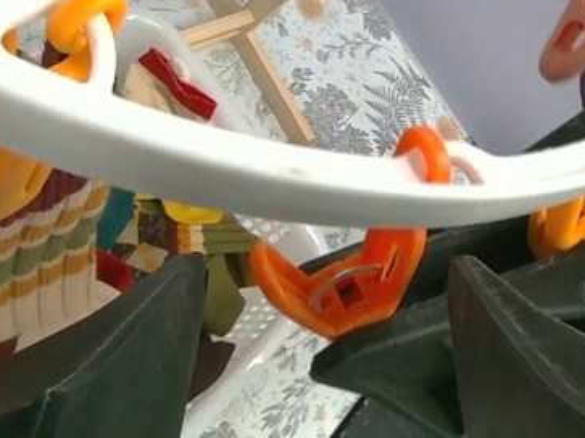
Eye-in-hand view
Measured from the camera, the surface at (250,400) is 597 mm away.
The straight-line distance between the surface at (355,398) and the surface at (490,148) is 456 mm.
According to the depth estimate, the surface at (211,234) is 535 mm from the camera.
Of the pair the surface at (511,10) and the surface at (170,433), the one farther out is the surface at (511,10).
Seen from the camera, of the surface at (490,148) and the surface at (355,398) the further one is the surface at (490,148).
